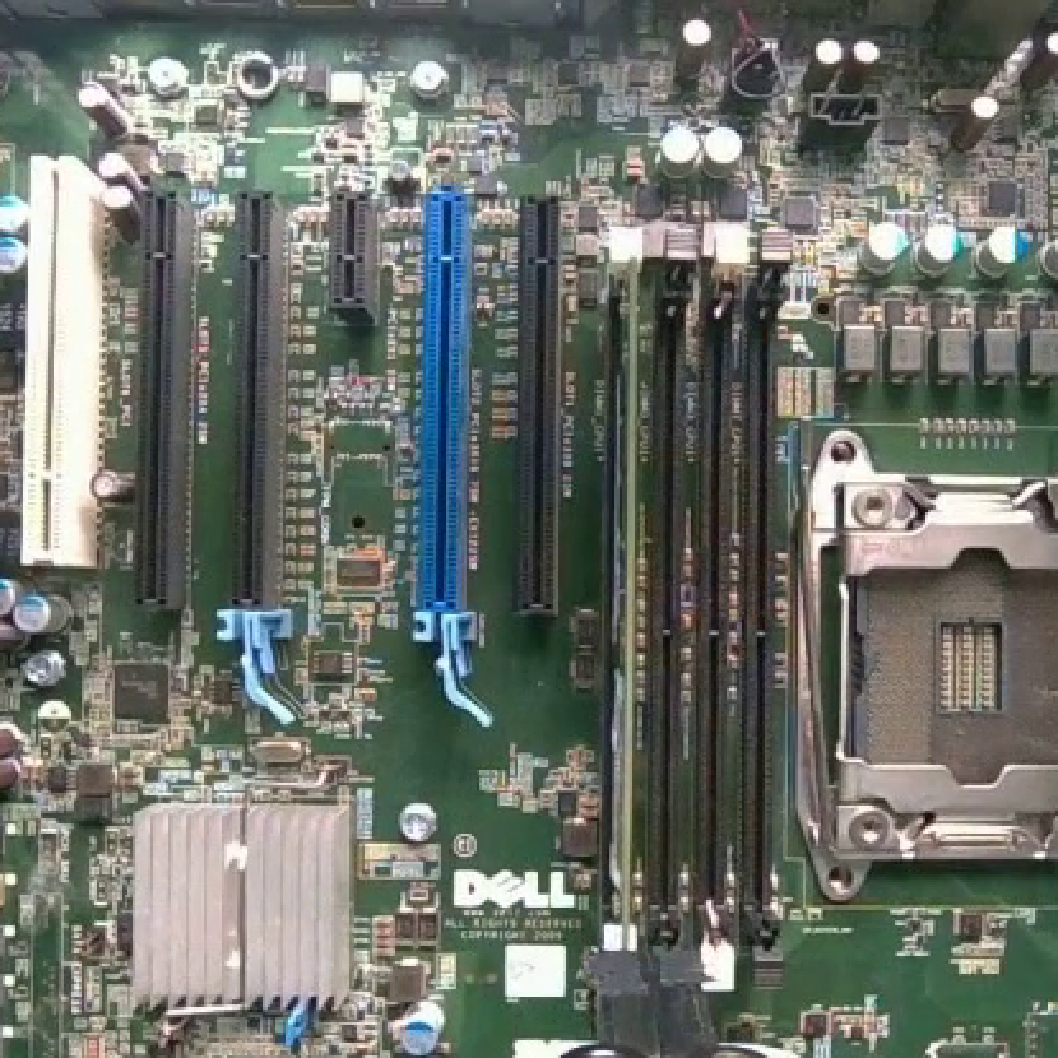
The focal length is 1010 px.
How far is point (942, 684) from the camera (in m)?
0.223
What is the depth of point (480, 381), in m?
0.225
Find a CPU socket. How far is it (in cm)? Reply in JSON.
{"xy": [975, 715], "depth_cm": 22.2}
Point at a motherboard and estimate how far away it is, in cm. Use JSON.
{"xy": [710, 485], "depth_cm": 22.3}
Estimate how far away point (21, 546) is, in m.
0.217
